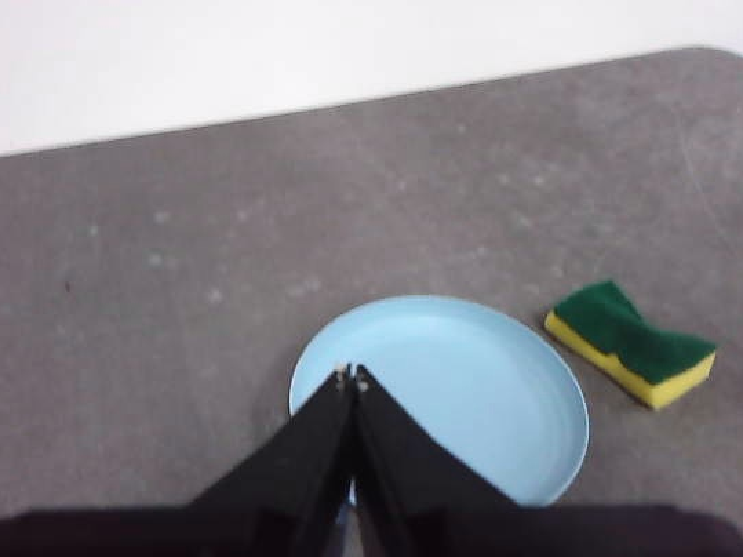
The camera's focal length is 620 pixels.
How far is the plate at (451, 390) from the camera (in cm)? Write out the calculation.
Physical span ~ 20.0 cm
Opposite edges: (319, 333), (589, 438)
Span in the image = sqrt((589 - 319)**2 + (438 - 333)**2) = 290 px
Distance = focal length * physical span / span in the image = 620 * 20.0 / 290 = 42.8 cm
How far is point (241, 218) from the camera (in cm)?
64.3
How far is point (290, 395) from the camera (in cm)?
46.1
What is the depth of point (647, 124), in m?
0.833
